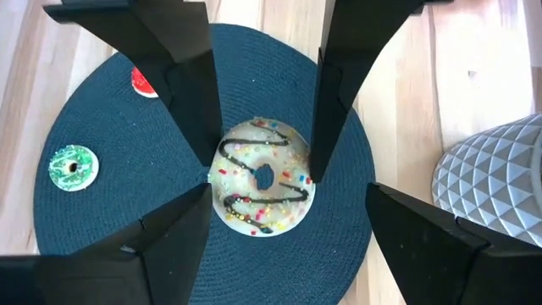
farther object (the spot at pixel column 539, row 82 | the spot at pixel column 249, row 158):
The spot at pixel column 539, row 82
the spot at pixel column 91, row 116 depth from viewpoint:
32.3 centimetres
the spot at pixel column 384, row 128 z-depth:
31.8 centimetres
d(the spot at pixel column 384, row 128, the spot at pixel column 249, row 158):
24.9 centimetres
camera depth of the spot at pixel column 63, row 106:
32.9 centimetres
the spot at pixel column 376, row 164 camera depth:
31.1 centimetres
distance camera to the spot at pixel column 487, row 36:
33.8 centimetres
